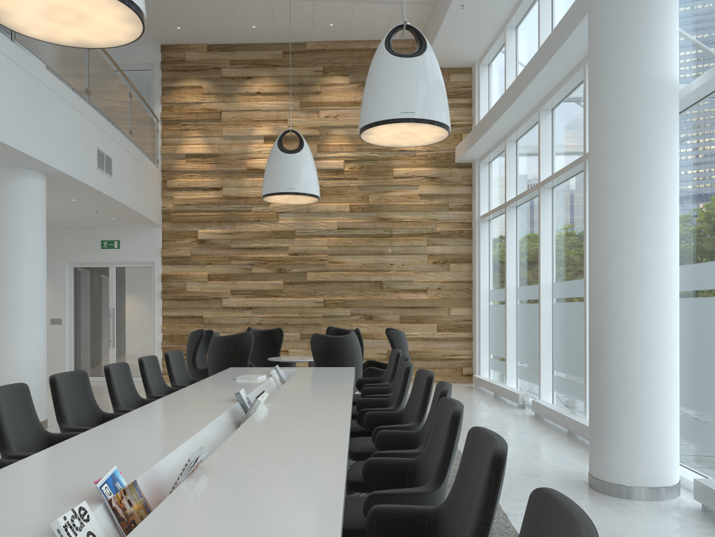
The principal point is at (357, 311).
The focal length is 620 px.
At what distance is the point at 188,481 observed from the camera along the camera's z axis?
8.13ft

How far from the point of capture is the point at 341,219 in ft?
39.9

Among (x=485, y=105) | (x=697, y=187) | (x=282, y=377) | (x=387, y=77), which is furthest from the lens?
(x=485, y=105)

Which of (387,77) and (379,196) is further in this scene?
(379,196)

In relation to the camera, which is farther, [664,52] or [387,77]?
[387,77]

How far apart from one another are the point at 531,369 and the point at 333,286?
4.37 m

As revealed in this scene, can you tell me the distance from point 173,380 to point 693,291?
5112 millimetres

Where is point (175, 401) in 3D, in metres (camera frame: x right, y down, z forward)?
(-1.38, 0.68, 4.69)

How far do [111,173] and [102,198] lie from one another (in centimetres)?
41

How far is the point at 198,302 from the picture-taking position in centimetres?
1230

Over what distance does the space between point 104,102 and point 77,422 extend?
20.1ft

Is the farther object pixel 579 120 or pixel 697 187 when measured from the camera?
pixel 579 120

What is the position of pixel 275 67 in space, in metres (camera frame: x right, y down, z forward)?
(-1.62, -4.81, 12.23)

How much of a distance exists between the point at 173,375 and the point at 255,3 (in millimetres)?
7166

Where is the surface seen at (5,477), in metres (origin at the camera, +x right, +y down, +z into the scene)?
(-1.45, 0.68, 2.55)

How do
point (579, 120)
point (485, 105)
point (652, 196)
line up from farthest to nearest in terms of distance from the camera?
point (485, 105), point (579, 120), point (652, 196)

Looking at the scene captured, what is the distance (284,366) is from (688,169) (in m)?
7.06

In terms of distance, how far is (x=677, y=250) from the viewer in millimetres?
4719

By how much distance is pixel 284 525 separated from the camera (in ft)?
6.46

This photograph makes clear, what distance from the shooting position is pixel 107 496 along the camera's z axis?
2.21 m

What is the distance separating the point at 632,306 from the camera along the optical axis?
464cm

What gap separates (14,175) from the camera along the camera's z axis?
7160 millimetres

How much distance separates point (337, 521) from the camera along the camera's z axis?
2006mm
